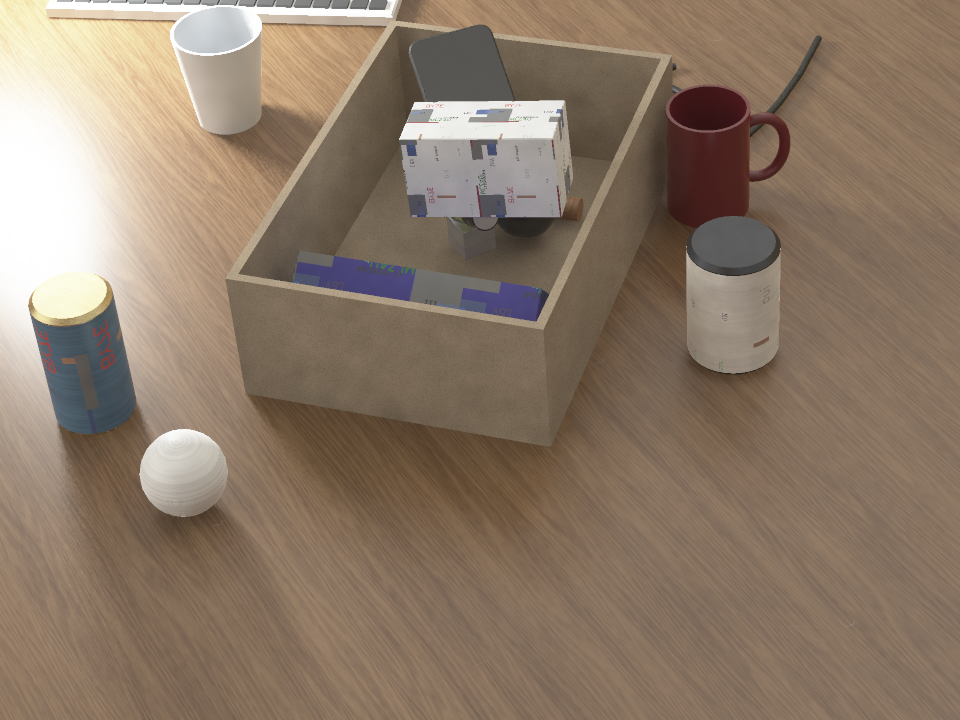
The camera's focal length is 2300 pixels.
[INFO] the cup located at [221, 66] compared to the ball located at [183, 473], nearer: ball
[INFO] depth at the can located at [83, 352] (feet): 5.9
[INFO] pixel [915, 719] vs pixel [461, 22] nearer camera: pixel [915, 719]
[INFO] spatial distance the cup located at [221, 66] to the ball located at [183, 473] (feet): 1.7
